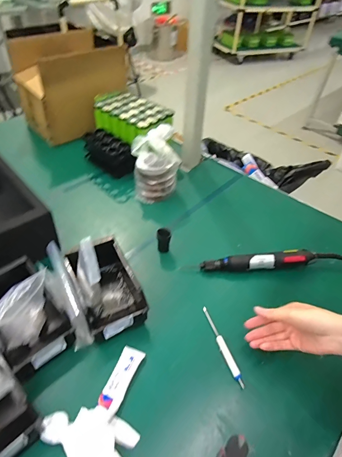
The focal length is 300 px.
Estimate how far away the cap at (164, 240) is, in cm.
66.5
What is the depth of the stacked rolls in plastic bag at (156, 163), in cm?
78.8
